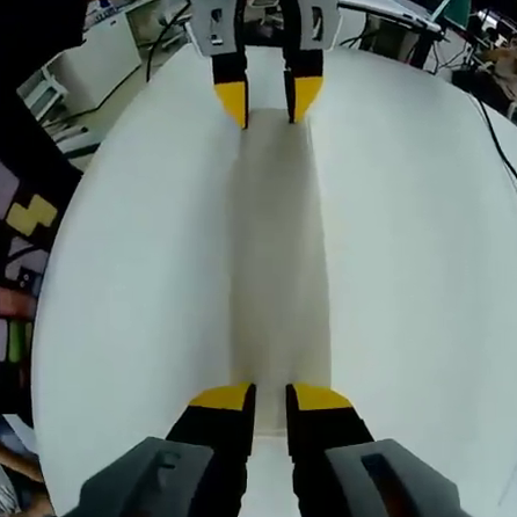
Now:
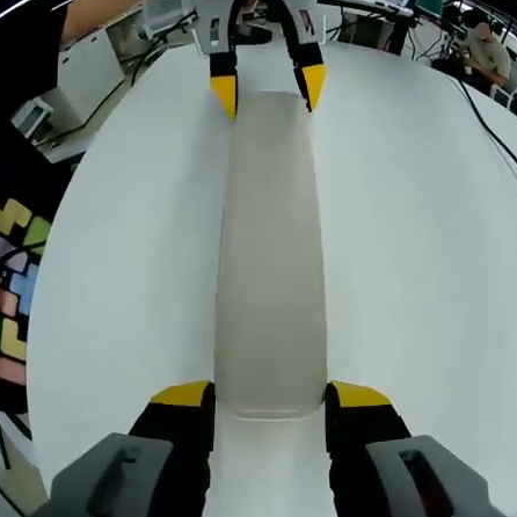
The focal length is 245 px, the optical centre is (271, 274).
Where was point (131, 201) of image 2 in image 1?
[143, 205]
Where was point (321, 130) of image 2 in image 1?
[334, 145]
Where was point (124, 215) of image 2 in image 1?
[136, 218]
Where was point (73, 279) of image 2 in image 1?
[84, 278]
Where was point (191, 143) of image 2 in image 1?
[204, 149]
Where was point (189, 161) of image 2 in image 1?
[201, 169]
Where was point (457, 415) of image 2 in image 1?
[435, 433]
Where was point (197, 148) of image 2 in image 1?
[210, 156]
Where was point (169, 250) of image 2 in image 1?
[179, 259]
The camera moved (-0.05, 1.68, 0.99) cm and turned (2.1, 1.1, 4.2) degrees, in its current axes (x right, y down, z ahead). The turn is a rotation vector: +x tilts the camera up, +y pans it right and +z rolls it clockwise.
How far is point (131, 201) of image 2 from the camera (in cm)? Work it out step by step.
Match in image 1: (143, 205)
Lens distortion: too large to triangulate
Estimated depth ≈ 17.6 cm
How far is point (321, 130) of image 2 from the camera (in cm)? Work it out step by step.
Match in image 1: (334, 145)
Lens distortion: too large to triangulate
Estimated depth ≈ 19.7 cm
